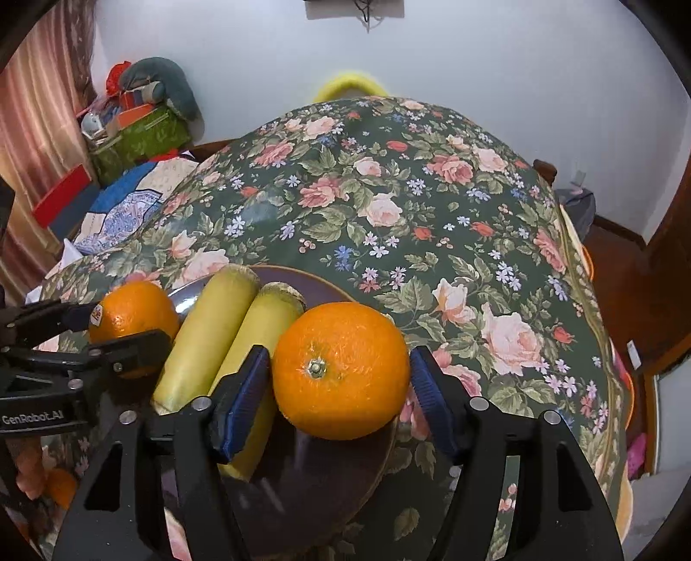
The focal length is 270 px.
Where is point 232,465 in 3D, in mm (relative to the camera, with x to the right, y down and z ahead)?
(-45, 76, 88)

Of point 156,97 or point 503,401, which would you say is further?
point 156,97

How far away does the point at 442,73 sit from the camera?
2.639 ft

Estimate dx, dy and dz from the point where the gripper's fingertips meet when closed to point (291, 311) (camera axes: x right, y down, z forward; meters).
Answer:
(-0.027, -0.022, 0.020)

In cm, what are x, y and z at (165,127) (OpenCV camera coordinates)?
(-95.3, -87.8, 105.2)

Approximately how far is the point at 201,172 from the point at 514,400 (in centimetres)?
54.3

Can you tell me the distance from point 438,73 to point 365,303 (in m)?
1.185

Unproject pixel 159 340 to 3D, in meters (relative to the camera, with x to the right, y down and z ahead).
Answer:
(-0.097, 0.029, 0.120)

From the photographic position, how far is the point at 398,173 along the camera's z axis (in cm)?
28.4

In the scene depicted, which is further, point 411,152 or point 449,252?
point 411,152

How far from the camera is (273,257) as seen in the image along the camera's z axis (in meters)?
0.226

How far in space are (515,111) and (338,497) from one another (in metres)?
1.410

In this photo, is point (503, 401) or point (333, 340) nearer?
point (333, 340)

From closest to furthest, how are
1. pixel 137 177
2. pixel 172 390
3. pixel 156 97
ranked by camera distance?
pixel 172 390 → pixel 137 177 → pixel 156 97

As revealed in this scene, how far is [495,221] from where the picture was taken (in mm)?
234

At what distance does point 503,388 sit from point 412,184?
0.742 feet

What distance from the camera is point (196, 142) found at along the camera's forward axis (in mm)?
1328

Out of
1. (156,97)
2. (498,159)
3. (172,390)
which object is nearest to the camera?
(172,390)

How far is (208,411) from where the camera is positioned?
0.221 ft

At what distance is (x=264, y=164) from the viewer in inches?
13.52

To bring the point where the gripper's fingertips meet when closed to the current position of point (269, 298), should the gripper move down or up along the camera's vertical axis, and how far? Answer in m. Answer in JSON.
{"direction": "up", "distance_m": 0.029}

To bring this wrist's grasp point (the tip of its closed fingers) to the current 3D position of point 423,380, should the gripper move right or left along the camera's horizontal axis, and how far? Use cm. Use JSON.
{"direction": "right", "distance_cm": 3.1}

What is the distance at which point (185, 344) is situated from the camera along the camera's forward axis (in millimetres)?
131

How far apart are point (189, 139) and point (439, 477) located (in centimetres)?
181.4

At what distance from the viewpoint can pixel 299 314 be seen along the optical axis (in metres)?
0.154

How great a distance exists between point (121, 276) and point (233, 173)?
0.226 m

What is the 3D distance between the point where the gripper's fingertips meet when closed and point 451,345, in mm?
79
